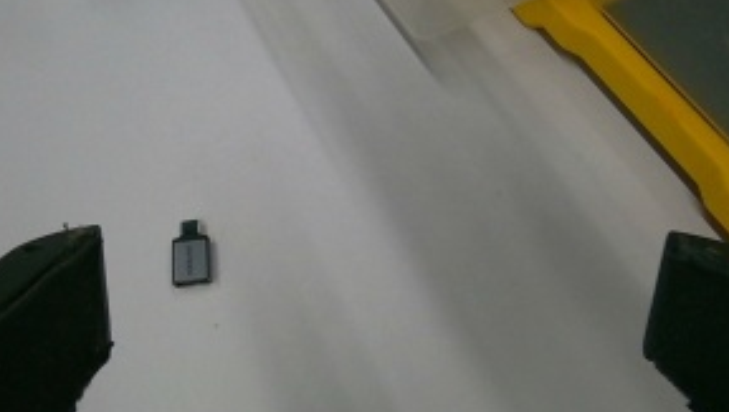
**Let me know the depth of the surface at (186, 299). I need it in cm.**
approximately 20.6 centimeters

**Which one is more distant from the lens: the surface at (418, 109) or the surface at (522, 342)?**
the surface at (418, 109)

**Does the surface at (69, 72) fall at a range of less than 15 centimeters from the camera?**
no

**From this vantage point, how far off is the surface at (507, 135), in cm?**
approximately 25.0 centimeters

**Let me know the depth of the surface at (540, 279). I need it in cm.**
approximately 21.9 centimeters

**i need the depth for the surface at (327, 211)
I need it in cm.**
approximately 22.7 centimeters

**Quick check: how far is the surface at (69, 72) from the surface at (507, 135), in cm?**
approximately 20.6 centimeters

